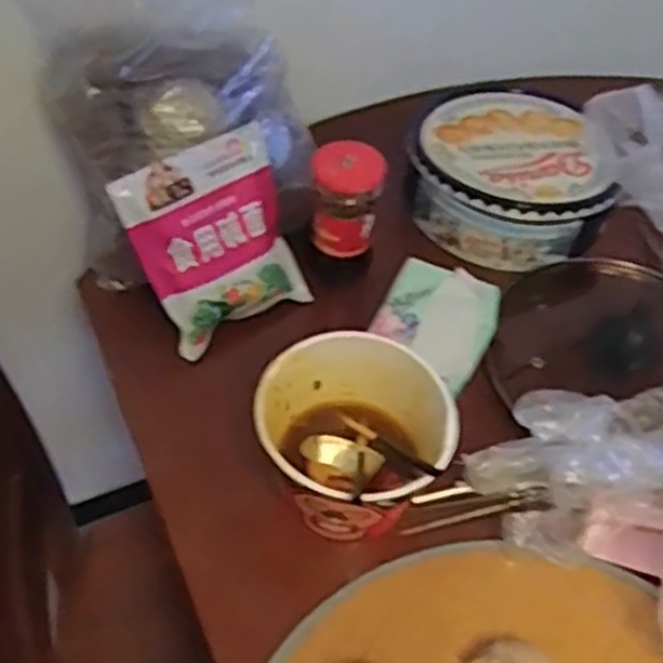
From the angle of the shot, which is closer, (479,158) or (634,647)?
(634,647)

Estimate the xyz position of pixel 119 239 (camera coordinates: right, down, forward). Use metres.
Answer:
(-0.197, -0.085, 0.771)

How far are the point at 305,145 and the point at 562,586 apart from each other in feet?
1.513

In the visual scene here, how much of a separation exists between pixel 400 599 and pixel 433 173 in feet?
1.358

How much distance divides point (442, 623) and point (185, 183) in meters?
0.419

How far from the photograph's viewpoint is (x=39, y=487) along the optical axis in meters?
0.853

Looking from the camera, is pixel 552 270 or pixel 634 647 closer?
pixel 634 647

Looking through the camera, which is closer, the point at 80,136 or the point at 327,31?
the point at 80,136

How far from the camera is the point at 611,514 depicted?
0.656 metres

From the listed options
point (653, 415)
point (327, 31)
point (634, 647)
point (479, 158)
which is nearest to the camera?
point (634, 647)

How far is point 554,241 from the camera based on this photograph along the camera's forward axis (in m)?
0.830

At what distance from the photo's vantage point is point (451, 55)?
1.158 m

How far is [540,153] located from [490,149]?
5.1 centimetres

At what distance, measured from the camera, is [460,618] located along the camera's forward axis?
0.635 meters

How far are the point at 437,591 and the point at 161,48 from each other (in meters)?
0.511

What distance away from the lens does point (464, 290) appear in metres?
0.753

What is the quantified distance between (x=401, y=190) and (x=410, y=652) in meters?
0.493

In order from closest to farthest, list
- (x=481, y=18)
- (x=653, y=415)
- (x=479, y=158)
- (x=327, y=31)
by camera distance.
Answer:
1. (x=653, y=415)
2. (x=479, y=158)
3. (x=327, y=31)
4. (x=481, y=18)

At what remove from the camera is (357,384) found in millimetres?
712

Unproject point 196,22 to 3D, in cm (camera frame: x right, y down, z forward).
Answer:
(-12.8, -29.2, 78.3)

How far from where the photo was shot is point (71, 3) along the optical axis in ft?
2.376

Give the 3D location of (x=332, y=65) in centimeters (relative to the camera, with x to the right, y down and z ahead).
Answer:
(0.1, -33.4, 104.7)

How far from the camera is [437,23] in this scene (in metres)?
1.122
